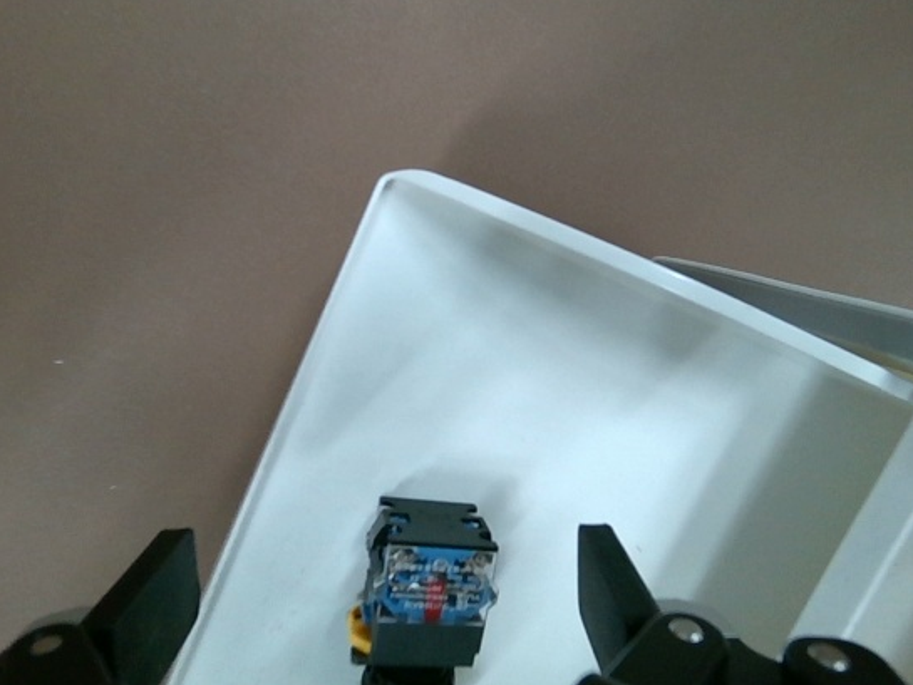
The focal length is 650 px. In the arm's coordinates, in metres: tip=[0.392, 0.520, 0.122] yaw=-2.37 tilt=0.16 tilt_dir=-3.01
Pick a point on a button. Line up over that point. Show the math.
Button: pixel (429, 573)
Spot straight below the gripper: (377, 465)
Offset right in the picture ≈ 0.012 m
Offset up in the picture ≈ -0.022 m
Picture right, in the arm's axes = (cos(yaw), sin(yaw)) = (cos(-2.37), sin(-2.37)) = (-0.717, -0.697)
Picture up, in the arm's axes = (-sin(yaw), cos(yaw)) = (0.697, -0.717)
Move = offset right × picture right + offset up × picture up = 0.012 × (-0.717, -0.697) + (-0.022) × (0.697, -0.717) = (-0.024, 0.007) m
New position = tip + move = (0.392, 0.520) + (-0.024, 0.007) = (0.368, 0.527) m
Length of the move = √((-0.024)² + 0.007²) = 0.025 m
Already lined up (within 0.02 m)? 0.025 ≥ 0.02, so no
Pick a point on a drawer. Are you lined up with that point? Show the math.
Drawer: pixel (560, 382)
Spot straight below the gripper: (377, 465)
Offset right in the picture ≈ 0.059 m
Offset up in the picture ≈ 0.023 m
Picture right, in the arm's axes = (cos(yaw), sin(yaw)) = (cos(-2.37), sin(-2.37)) = (-0.717, -0.697)
Picture up, in the arm's axes = (-sin(yaw), cos(yaw)) = (0.697, -0.717)
Move = offset right × picture right + offset up × picture up = 0.059 × (-0.717, -0.697) + 0.023 × (0.697, -0.717) = (-0.026, -0.058) m
New position = tip + move = (0.392, 0.520) + (-0.026, -0.058) = (0.366, 0.462) m
Length of the move = √((-0.026)² + (-0.058)²) = 0.064 m
Lined up (within 0.02 m)? 0.064 ≥ 0.02, so no
